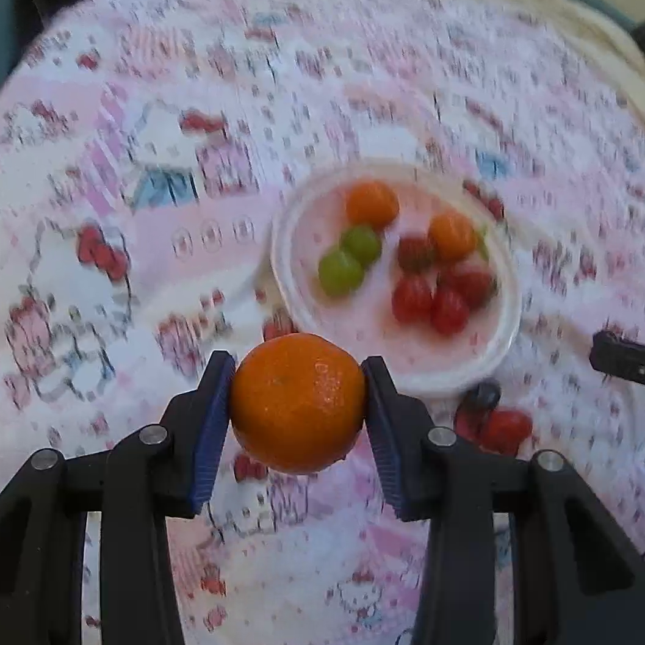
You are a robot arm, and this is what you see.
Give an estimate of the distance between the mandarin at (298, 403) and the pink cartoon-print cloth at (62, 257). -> 8 in.
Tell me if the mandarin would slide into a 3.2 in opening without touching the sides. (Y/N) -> Y.
